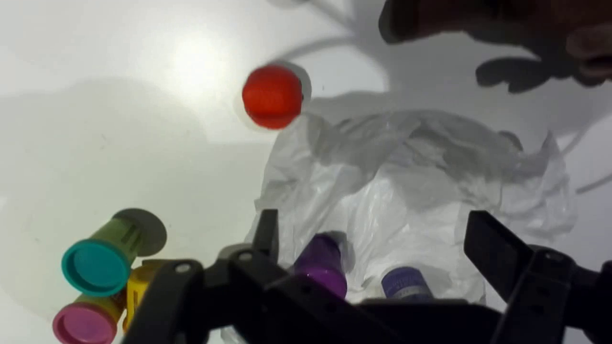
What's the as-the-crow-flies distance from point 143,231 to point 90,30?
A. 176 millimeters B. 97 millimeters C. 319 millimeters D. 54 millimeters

A. 176 millimeters

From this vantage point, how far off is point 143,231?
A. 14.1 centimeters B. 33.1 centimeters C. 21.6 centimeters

B. 33.1 centimeters

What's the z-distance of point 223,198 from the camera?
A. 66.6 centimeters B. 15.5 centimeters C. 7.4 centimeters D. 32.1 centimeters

D. 32.1 centimeters

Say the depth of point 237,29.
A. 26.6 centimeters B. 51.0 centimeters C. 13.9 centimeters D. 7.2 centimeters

A. 26.6 centimeters

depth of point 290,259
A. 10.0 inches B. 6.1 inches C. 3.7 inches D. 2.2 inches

A. 10.0 inches

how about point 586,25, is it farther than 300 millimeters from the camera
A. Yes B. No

B. No

